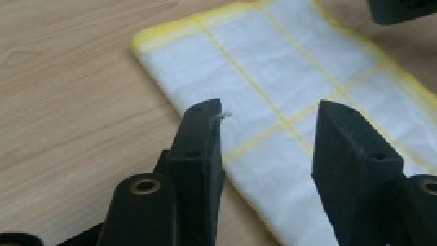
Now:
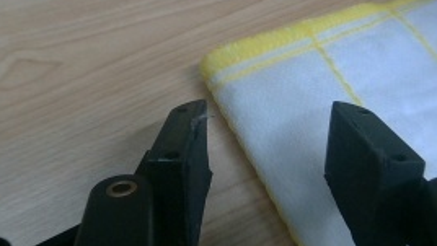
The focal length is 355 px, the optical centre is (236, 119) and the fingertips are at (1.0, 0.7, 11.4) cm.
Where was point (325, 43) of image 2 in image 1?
[208, 26]
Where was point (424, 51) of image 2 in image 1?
[273, 26]
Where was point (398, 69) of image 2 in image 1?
[255, 37]
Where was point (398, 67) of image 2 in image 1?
[255, 36]
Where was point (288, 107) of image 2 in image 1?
[185, 60]
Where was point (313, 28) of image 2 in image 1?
[200, 18]
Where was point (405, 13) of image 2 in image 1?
[263, 6]
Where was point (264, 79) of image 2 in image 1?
[170, 47]
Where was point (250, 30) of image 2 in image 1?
[160, 21]
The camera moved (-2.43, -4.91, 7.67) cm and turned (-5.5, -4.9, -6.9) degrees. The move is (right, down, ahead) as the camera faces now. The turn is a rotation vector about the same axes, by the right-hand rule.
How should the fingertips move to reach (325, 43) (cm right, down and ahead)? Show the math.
Same point in image 1: (208, 26)
Lens distortion: small
Corrected for the turn = (208, 26) rotated by (5.5, 4.9, 6.9) degrees = (252, -12)
Shift in x = 252 - 325 = -73 px
Pixels from centre = 252 - 236 = 16 px
Depth = (focal length * move right - pixels from centre * move ahead) / shift = (355 * (-2.43) - 16 * 7.67) / (-73) = (-862.65 - 122.72) / (-73) = -985.37 / (-73) = 13.5 cm
Right of the camera = (x - centre x) * depth / focal length = (325 - 236) * 13.5 / 355 = 3.4 cm
Down from the camera = (y - centre y) * depth / focal length = (43 - 119) * 13.5 / 355 = -2.9 cm
From the fingertips = (right, down, depth) - fingertips = (3.4, -2.9, 13.5) - (1.0, 0.7, 11.4) = (2.4, -3.6, 2.1) cm
Would closing now pinch that exact spot? no
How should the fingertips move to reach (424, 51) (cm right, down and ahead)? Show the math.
Same point in image 1: (273, 26)
Lens distortion: small
Corrected for the turn = (273, 26) rotated by (5.5, 4.9, 6.9) degrees = (319, -6)
Shift in x = 319 - 424 = -105 px
Pixels from centre = 319 - 236 = 83 px
Depth = (focal length * move right - pixels from centre * move ahead) / shift = (355 * (-2.43) - 83 * 7.67) / (-105) = (-862.65 - 636.61) / (-105) = -1499.26 / (-105) = 14.3 cm
Right of the camera = (x - centre x) * depth / focal length = (424 - 236) * 14.3 / 355 = 7.6 cm
Down from the camera = (y - centre y) * depth / focal length = (51 - 119) * 14.3 / 355 = -2.7 cm
From the fingertips = (right, down, depth) - fingertips = (7.6, -2.7, 14.3) - (1.0, 0.7, 11.4) = (6.6, -3.4, 2.9) cm
Would closing now pinch that exact spot? no
